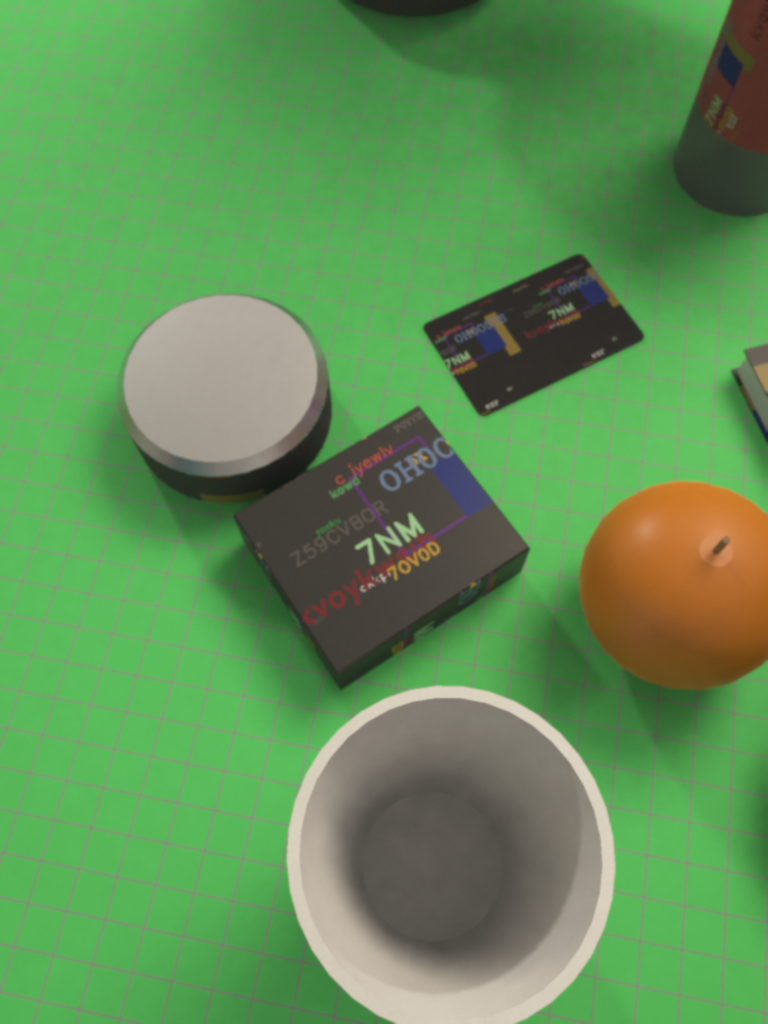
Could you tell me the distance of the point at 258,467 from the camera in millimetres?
352

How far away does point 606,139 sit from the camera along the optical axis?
45.6 centimetres

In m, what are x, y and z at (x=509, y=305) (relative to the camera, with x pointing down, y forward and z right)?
(-0.094, 0.417, 0.057)

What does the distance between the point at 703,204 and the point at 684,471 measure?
14.3 cm

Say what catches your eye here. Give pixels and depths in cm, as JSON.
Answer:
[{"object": "cup", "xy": [450, 859], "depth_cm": 32.2}, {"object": "box", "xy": [381, 545], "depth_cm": 34.2}]

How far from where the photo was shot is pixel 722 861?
325 mm

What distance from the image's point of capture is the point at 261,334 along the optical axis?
371 millimetres

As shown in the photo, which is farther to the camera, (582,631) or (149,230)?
(149,230)

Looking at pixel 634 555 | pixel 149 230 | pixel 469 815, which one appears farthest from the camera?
pixel 149 230

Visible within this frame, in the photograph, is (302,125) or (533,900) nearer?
(533,900)

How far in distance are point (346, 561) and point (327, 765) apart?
0.120 meters

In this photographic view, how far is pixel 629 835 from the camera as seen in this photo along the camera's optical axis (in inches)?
12.94

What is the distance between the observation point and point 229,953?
0.315 meters

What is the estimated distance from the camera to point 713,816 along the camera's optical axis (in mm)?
331

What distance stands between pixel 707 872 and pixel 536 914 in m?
0.097

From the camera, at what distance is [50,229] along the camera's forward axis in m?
0.437

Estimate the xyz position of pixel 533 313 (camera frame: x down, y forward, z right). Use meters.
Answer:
(-0.090, 0.415, 0.068)

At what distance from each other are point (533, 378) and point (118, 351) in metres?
0.185
